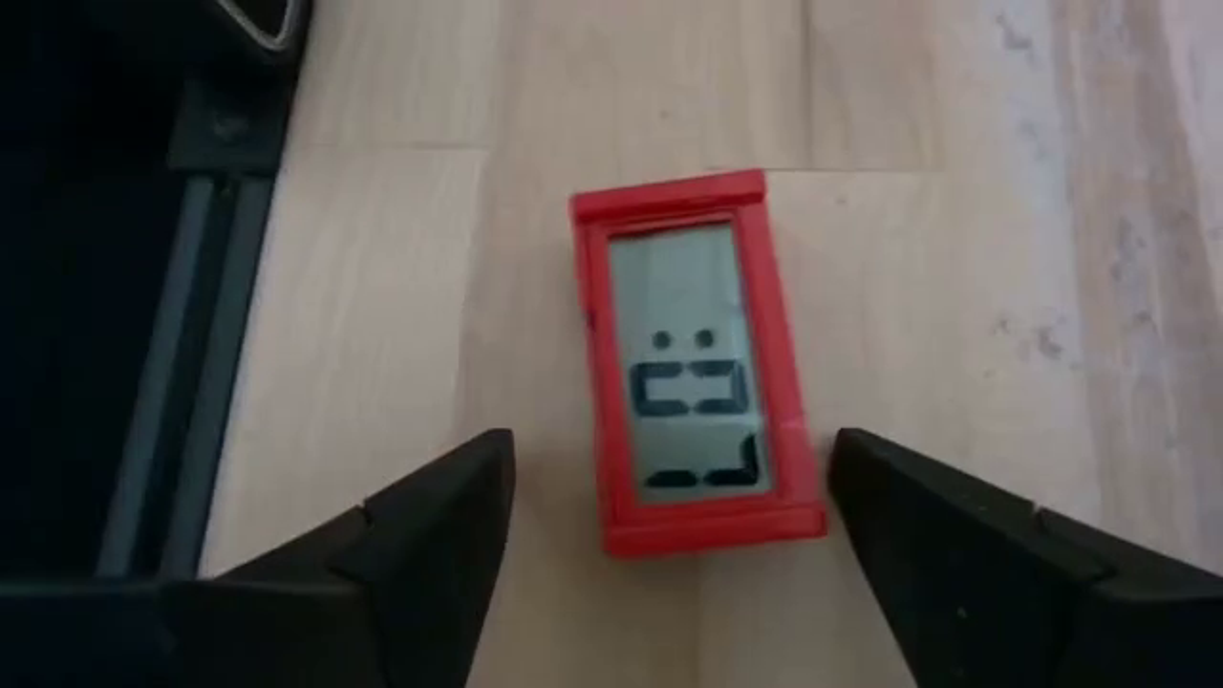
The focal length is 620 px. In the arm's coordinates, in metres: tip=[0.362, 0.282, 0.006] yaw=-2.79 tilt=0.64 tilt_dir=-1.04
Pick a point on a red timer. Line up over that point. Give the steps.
Red timer: at (692, 360)
Where the gripper would land: (673, 453)
Gap right in the picture ≈ 0.004 m
Gap up in the picture ≈ 0.016 m
Picture right, in the arm's axes = (cos(yaw), sin(yaw)) = (cos(-2.79), sin(-2.79)) = (-0.939, -0.344)
Picture up, in the arm's axes = (-sin(yaw), cos(yaw)) = (0.344, -0.939)
Move = gap right · picture right + gap up · picture up = 0.004 · (-0.939, -0.344) + 0.016 · (0.344, -0.939) = (0.002, -0.016) m
New position = tip + move = (0.362, 0.282) + (0.002, -0.016) = (0.364, 0.266) m
Length of the move = √(0.002² + (-0.016)²) = 0.016 m
Lined up before moving (within 0.02 m)? 0.016 < 0.02, so yes
